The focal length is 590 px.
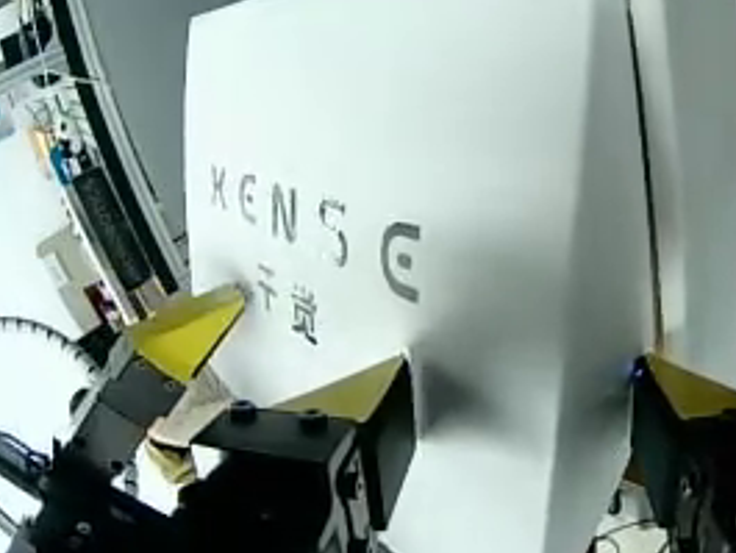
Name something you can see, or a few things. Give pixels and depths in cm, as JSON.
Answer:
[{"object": "lid", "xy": [442, 215], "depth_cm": 11.0}]

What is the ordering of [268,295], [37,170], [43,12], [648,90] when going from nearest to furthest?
[648,90], [268,295], [43,12], [37,170]

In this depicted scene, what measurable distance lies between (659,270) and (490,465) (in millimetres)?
54

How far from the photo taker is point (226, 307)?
0.590 feet

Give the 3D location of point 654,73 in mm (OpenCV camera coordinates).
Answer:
(44, -32, 80)

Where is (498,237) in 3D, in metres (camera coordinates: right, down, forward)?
(0.023, -0.007, 0.100)

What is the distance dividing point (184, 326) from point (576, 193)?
0.124 meters

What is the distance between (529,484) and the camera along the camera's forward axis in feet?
0.367

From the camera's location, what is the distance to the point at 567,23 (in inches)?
3.10

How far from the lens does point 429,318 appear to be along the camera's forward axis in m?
0.120

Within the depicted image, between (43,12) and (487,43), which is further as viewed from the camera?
(43,12)

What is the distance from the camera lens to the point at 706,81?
85 mm

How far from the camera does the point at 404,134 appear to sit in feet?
0.372

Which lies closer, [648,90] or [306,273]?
[648,90]

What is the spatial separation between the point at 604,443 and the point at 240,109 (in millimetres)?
140

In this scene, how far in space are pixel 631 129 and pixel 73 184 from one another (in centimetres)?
150.1

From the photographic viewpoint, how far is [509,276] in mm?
101

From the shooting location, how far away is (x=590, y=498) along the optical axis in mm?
116
